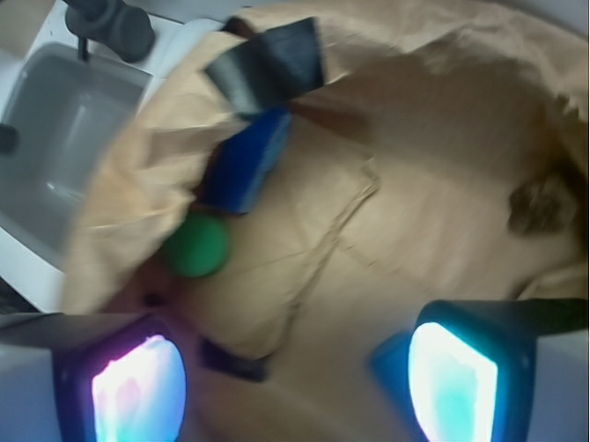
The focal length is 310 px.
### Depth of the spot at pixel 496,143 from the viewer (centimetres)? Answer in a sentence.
Seen from the camera, the spot at pixel 496,143 lies at a depth of 16.3 cm.

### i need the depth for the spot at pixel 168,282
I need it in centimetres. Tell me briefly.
The depth of the spot at pixel 168,282 is 20.3 cm.

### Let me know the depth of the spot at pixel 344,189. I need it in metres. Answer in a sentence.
The camera is separated from the spot at pixel 344,189 by 0.185 m.

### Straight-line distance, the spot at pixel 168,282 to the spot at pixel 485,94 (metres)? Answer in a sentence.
The distance of the spot at pixel 168,282 from the spot at pixel 485,94 is about 0.215 m.

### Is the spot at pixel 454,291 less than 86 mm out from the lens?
no

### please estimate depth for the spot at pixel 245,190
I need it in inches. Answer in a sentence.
From the viewpoint of this photo, the spot at pixel 245,190 is 7.2 in away.

